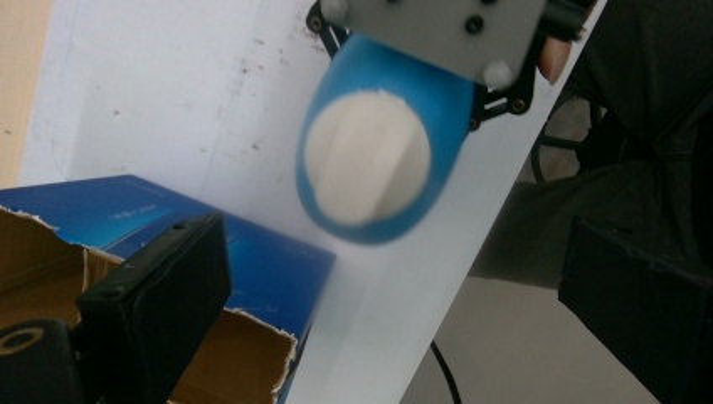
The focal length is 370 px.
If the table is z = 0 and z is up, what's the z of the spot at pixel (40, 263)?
0.087 m.
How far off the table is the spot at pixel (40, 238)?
0.087 m.
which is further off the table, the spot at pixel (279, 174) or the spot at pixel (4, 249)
The spot at pixel (4, 249).
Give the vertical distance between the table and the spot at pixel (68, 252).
0.058 m.
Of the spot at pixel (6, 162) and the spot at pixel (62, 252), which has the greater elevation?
The spot at pixel (62, 252).
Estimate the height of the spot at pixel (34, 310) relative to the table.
0.125 m.
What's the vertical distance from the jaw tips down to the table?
0.266 m.
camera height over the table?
0.376 m.
